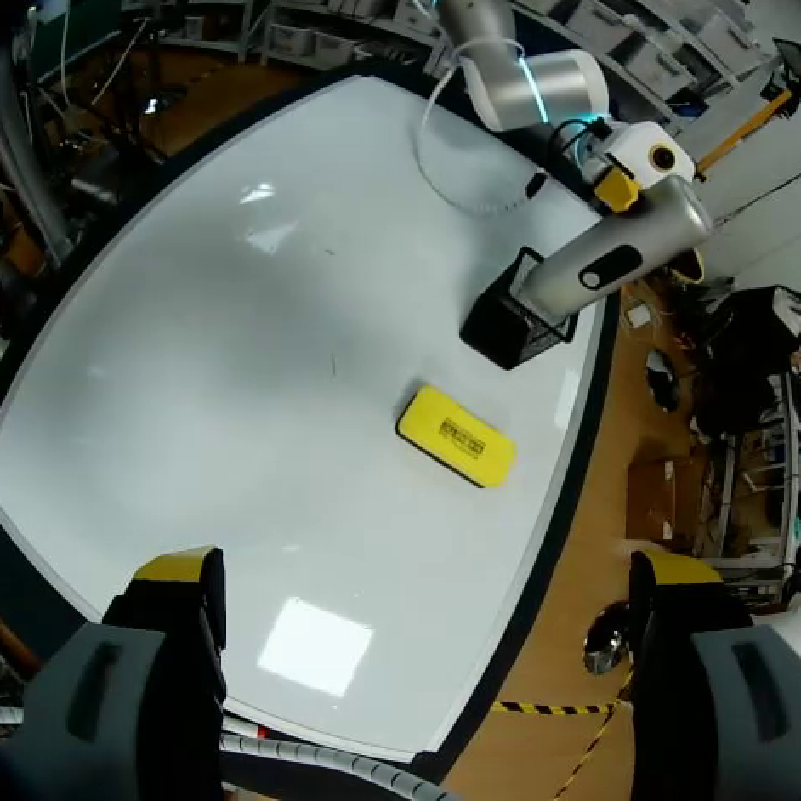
(1) Let's figure out how wide the yellow eraser at pixel [436, 422] is.
Solution: 5.2 centimetres.
(2) Can u tell how long the yellow eraser at pixel [436, 422] is
Solution: 11.1 centimetres.
